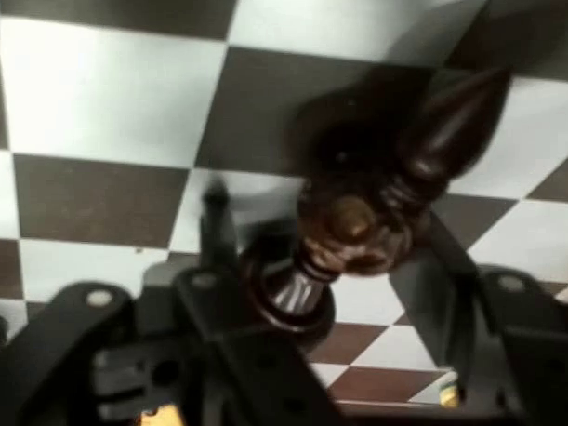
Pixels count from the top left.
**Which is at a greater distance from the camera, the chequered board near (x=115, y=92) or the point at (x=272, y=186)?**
point at (x=272, y=186)

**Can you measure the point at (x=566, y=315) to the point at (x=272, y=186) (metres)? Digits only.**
0.064

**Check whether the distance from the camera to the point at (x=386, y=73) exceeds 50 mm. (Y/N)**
Y.

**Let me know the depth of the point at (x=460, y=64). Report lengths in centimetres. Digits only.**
12.8

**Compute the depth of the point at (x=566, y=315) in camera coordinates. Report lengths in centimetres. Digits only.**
13.0

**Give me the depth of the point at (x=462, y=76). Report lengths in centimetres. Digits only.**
13.1

